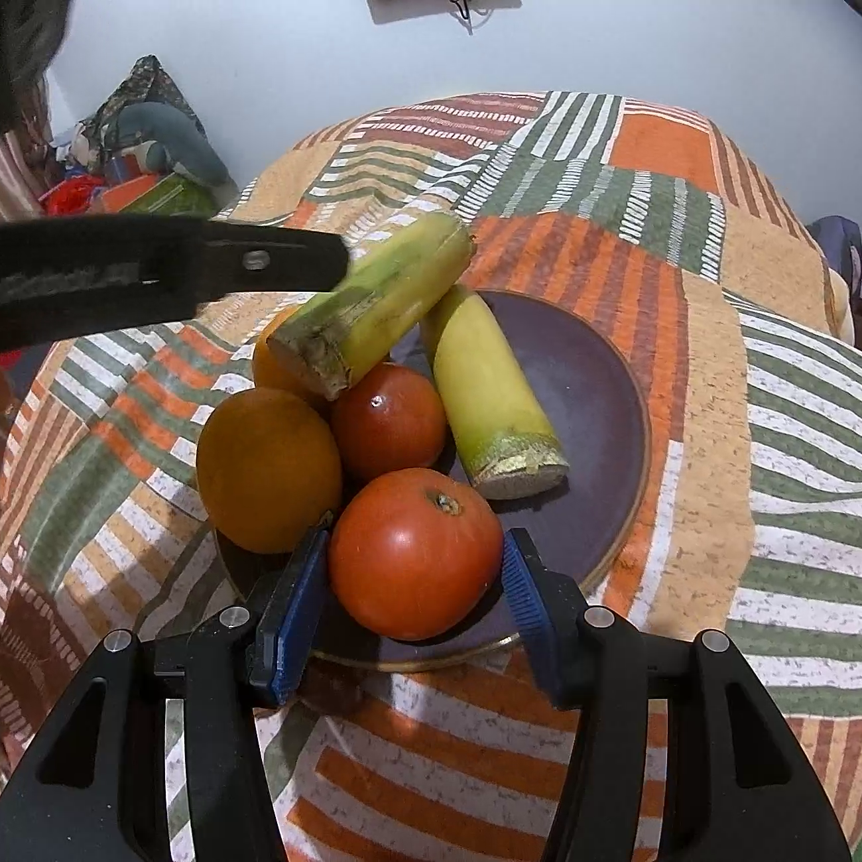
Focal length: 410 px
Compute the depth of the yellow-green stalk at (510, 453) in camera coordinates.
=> 12.8 cm
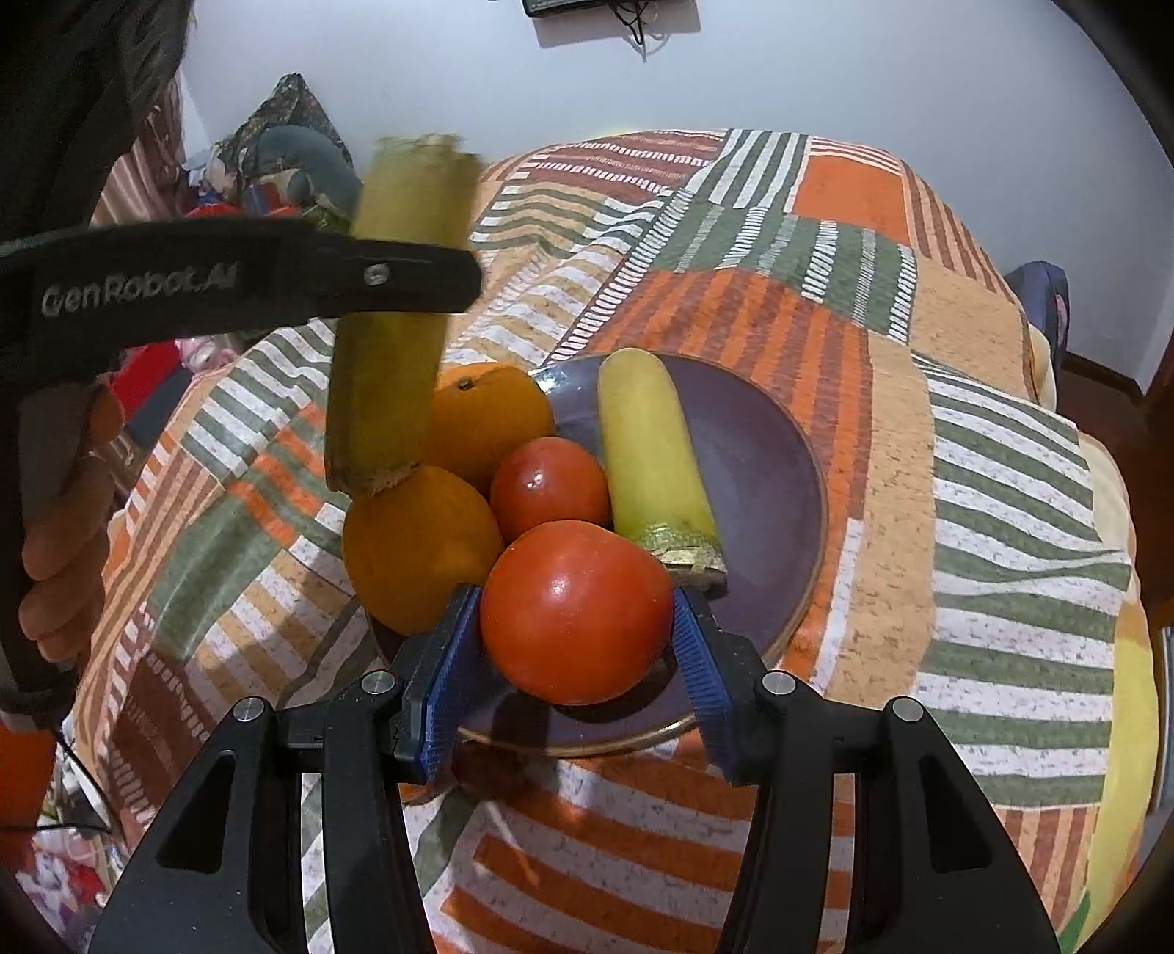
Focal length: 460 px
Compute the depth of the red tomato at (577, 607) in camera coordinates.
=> 9.7 cm
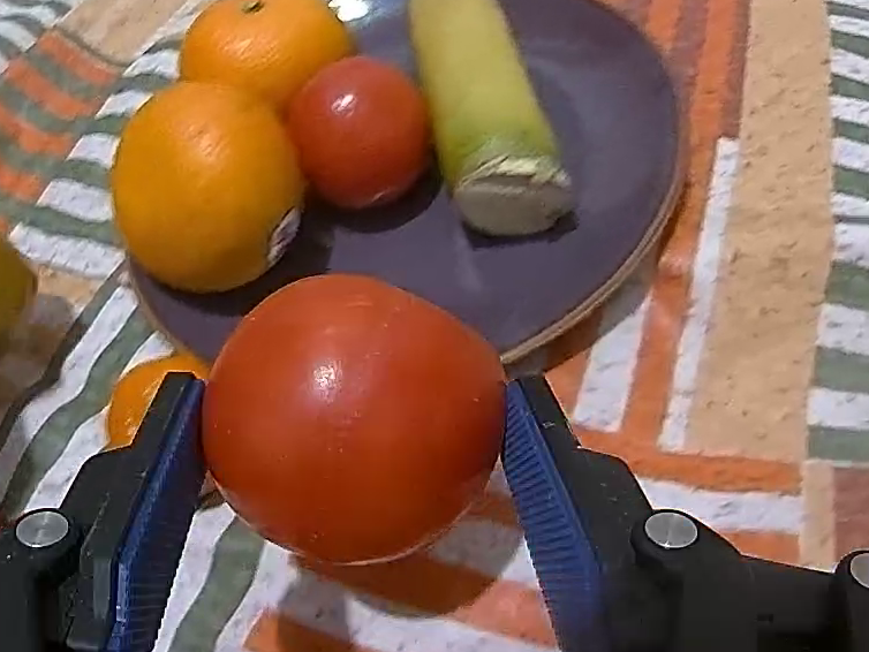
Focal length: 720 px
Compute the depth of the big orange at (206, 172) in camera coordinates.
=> 19.4 cm
